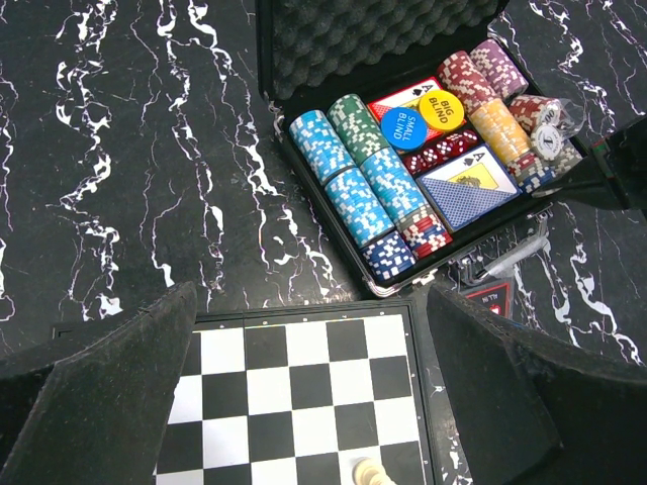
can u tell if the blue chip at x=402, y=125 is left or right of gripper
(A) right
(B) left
(A)
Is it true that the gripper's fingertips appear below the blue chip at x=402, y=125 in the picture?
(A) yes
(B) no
(A)
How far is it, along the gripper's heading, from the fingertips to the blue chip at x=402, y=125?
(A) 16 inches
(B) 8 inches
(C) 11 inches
(C)
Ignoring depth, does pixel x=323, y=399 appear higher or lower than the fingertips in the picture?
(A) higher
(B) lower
(B)
